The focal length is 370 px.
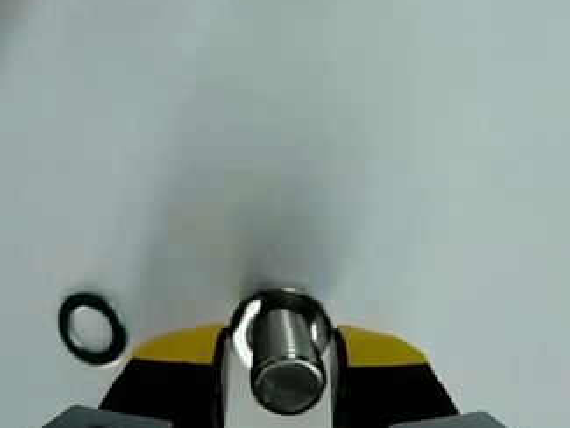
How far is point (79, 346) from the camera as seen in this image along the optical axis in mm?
145

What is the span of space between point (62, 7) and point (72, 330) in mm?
160

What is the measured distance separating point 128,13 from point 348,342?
0.542 feet

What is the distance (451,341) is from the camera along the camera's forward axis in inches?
6.08

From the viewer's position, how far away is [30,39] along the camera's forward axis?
0.143 metres

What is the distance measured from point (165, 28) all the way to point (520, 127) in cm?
17.7

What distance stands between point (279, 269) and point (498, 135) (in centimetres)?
12.0

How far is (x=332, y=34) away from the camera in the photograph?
0.151 metres

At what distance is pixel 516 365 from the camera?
157 millimetres

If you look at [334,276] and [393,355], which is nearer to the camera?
[393,355]

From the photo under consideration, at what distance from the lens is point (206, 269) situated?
14.8 centimetres

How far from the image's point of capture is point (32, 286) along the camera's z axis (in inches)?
5.67

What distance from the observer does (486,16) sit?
0.155 metres

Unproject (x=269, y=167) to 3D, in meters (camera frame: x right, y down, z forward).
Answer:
(-0.006, -0.019, 0.150)

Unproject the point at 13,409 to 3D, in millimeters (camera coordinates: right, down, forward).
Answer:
(-145, 114, 143)

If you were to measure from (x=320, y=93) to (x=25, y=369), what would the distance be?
19.7cm

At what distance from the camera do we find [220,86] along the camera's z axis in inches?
5.84

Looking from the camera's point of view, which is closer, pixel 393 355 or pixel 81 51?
pixel 393 355

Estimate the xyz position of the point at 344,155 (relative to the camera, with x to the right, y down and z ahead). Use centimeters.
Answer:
(2.5, -2.4, 15.1)

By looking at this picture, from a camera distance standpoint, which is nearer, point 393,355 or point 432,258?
point 393,355

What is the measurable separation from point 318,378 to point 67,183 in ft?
0.429
